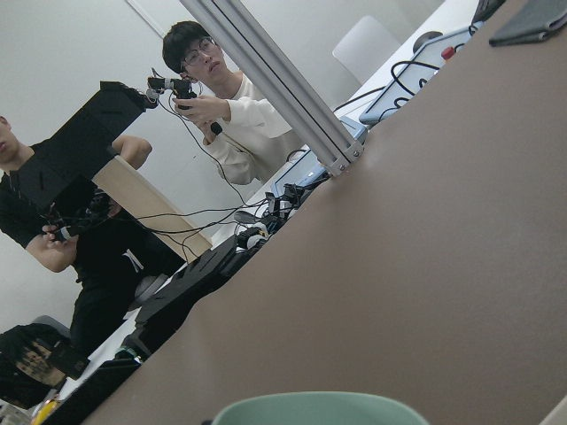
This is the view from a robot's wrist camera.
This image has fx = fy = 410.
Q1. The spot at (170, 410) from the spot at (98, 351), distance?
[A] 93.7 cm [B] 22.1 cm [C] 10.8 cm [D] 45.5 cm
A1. A

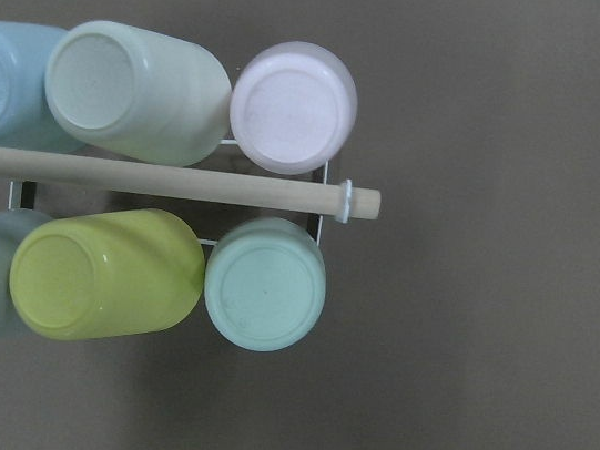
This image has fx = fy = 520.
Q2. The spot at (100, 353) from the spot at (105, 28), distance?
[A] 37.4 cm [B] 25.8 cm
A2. B

